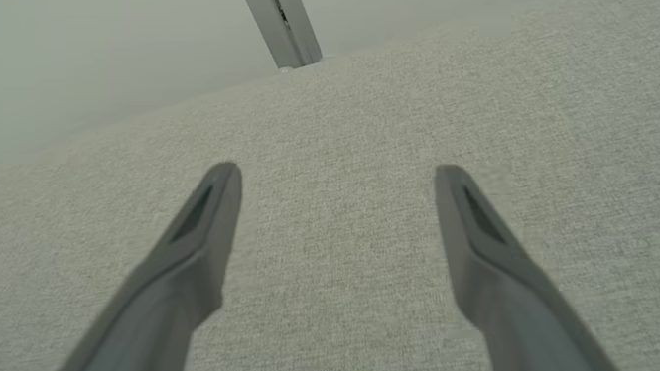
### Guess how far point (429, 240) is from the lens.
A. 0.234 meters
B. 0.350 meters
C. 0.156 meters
A.

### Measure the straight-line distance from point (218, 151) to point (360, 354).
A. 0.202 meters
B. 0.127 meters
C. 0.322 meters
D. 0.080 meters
A.

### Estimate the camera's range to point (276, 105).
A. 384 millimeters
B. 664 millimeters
A.

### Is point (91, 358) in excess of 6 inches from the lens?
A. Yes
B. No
B.

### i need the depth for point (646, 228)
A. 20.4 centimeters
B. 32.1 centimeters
A.

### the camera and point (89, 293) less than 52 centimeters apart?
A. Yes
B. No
A.

